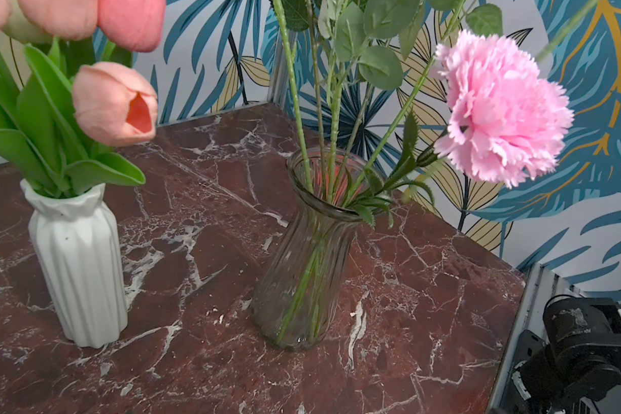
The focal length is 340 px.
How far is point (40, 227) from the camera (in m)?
0.261
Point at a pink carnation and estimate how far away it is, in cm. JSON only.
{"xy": [510, 123], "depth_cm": 14.6}
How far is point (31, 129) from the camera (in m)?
0.201
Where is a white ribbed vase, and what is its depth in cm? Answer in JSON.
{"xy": [73, 233], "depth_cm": 26.4}
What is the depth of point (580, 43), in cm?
54.1
